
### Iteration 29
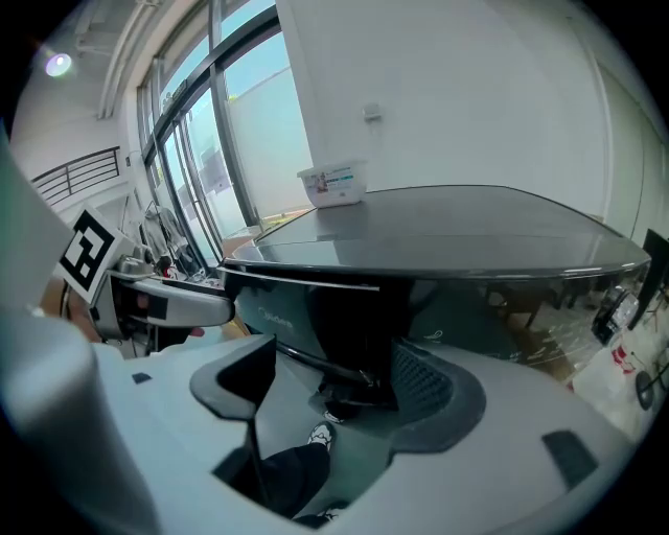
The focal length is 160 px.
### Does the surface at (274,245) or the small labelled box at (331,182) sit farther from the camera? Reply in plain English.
The small labelled box at (331,182), by depth.


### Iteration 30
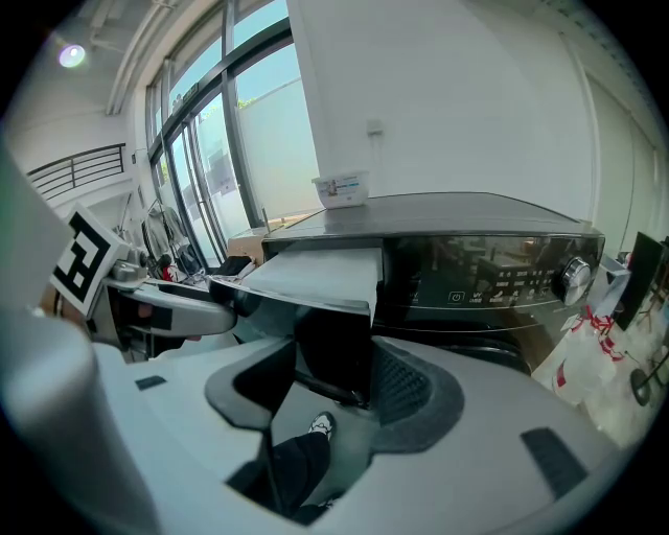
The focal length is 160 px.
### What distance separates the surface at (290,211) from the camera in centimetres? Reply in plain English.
138.4 cm or so.


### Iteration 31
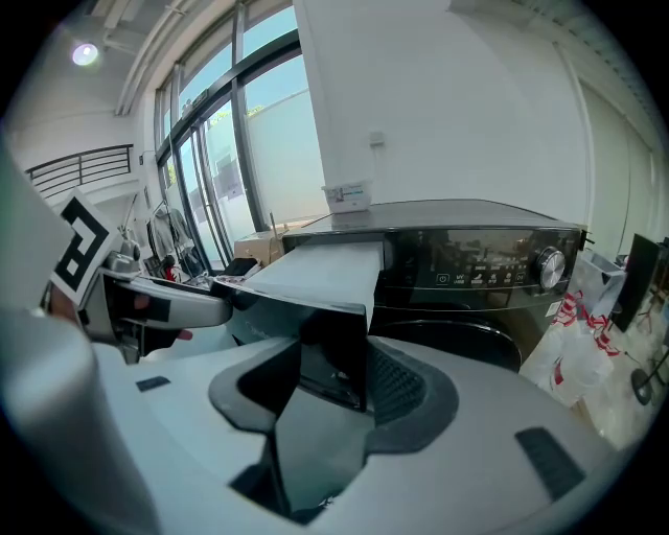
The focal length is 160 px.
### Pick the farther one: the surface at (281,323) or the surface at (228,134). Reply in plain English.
The surface at (228,134) lies farther out.

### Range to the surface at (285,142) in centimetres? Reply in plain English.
Estimated at 118.8 cm.

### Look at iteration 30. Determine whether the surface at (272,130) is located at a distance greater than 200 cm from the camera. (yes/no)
no

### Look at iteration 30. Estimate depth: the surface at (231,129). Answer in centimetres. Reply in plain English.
Approximately 111.4 cm.

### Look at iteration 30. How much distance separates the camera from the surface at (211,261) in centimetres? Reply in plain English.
It's roughly 216.7 cm from the lens.

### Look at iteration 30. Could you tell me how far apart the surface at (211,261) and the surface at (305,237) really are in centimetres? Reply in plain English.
Around 277.6 cm, point to point.

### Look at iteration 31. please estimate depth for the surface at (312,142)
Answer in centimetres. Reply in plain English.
It's roughly 112.6 cm from the lens.

